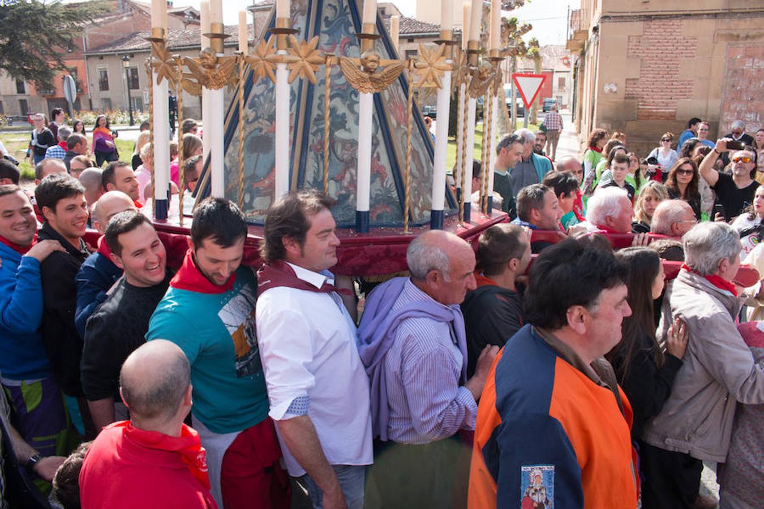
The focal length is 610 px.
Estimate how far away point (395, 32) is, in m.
4.129
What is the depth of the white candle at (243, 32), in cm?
367.6
